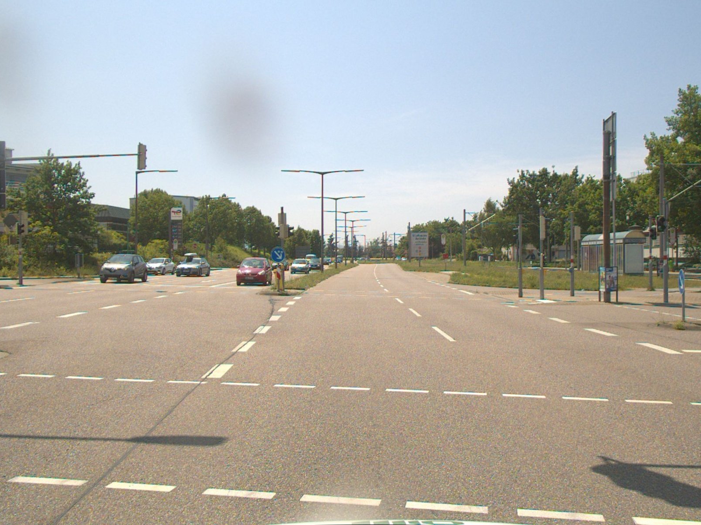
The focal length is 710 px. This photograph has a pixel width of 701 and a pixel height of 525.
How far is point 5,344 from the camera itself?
40.4 feet

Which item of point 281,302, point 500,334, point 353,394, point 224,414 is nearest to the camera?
point 224,414

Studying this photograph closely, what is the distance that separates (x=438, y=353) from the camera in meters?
11.6

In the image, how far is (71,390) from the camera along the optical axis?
8.24 m

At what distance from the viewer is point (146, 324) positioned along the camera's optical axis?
1625 centimetres

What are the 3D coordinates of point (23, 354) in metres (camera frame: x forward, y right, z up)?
(11.20, -5.10, -1.37)

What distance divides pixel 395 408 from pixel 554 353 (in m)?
5.26

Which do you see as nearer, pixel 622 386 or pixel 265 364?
pixel 622 386

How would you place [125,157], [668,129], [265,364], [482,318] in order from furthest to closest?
[668,129]
[125,157]
[482,318]
[265,364]

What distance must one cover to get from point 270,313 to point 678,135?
53.3 metres

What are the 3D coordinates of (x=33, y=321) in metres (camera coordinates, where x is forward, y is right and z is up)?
(16.79, -7.42, -1.31)

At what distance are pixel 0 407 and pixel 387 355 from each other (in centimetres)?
577

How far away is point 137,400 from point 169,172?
58265 millimetres

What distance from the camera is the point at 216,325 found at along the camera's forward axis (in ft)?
53.4

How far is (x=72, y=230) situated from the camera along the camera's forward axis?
5831cm

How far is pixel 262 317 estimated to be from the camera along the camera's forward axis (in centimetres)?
1843

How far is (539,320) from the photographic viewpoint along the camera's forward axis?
1862 cm

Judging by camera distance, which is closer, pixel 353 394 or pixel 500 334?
pixel 353 394

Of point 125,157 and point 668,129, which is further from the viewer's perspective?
point 668,129

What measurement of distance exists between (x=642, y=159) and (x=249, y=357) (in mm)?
58871

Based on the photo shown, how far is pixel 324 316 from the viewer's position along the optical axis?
756 inches

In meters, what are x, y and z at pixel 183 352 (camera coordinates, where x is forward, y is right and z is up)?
(11.62, -2.73, -1.40)

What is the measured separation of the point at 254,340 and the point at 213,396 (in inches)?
220
